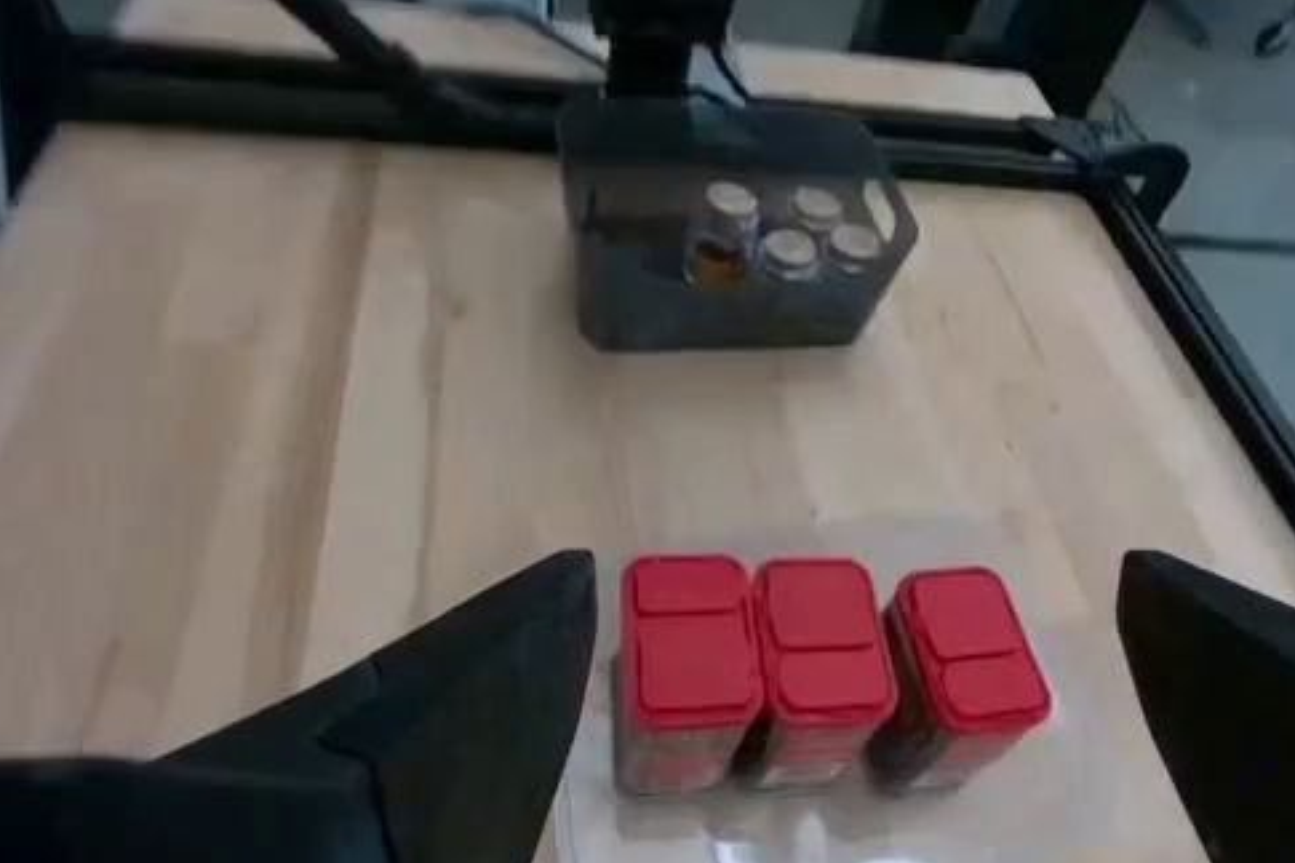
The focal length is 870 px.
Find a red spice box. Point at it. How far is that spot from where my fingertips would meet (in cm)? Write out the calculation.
Where the fingertips would meet: at (851, 578), depth ≈ 10.9 cm
Red spice box: at (829, 679), depth ≈ 30.5 cm
Ahead = object depth - fingertip depth = 30.5 - 10.9 = 19.6 cm
Right of the fingertips ≈ 1.1 cm
Down from the fingertips ≈ 6.9 cm
Distance = sqrt(ahead^2 + right^2 + down^2) = sqrt(19.6^2 + 1.1^2 + 6.9^2) = 20.8 cm
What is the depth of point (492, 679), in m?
0.074
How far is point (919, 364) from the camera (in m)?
0.545
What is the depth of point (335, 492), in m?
0.407
